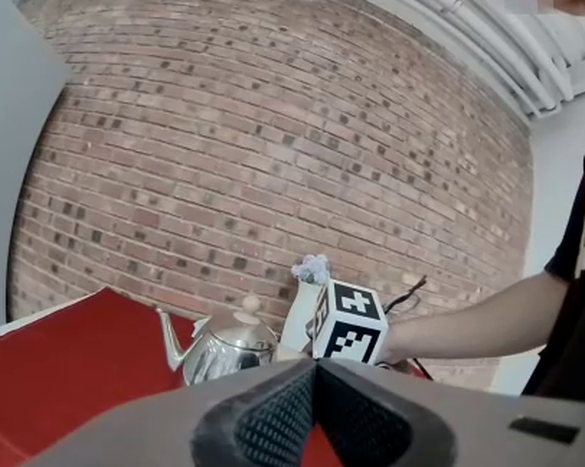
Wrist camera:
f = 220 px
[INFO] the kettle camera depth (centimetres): 23.0
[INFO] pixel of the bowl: Not in frame.
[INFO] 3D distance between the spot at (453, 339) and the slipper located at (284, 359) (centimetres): Not visible.
